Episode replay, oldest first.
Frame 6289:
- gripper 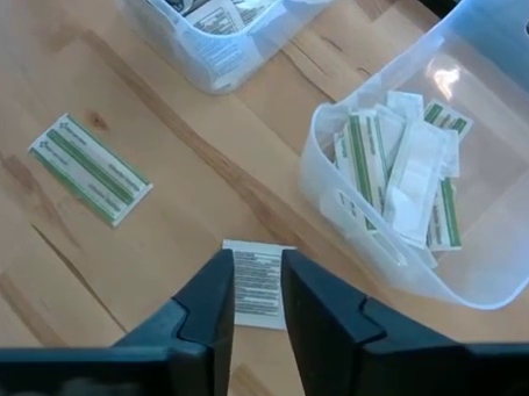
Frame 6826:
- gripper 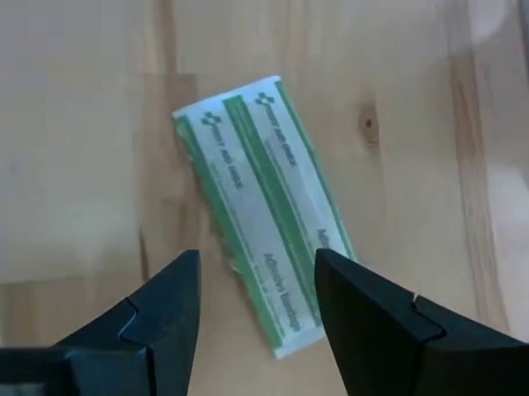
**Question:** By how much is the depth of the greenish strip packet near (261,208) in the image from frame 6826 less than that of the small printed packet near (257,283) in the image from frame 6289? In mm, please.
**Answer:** 131 millimeters

